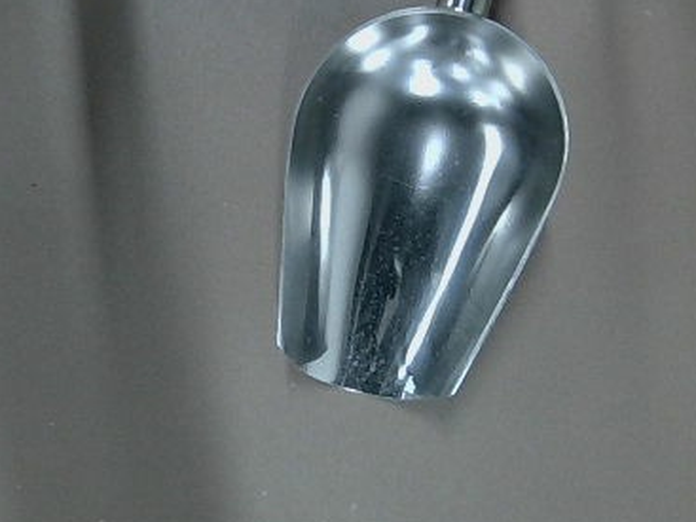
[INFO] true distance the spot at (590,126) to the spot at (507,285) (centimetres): 7.7
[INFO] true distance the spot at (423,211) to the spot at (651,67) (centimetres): 11.2
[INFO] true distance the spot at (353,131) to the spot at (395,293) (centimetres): 6.1
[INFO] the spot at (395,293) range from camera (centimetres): 32.3
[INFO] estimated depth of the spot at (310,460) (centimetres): 34.9
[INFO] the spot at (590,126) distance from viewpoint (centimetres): 35.1
